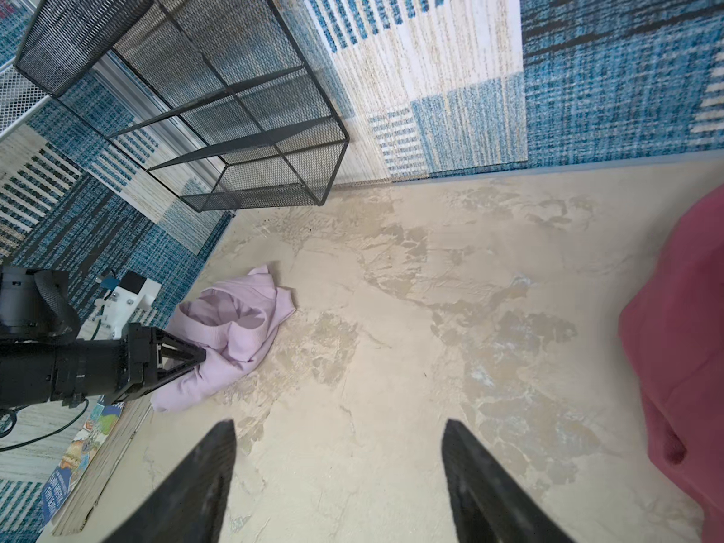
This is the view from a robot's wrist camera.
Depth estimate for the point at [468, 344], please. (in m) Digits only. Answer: 0.319
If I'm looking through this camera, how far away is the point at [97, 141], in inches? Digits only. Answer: 20.6
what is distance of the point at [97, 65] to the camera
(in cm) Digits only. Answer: 49.8
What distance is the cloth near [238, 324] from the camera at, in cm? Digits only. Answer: 41.6
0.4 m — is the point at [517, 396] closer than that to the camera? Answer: yes
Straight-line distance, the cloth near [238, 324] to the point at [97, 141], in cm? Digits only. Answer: 44.3
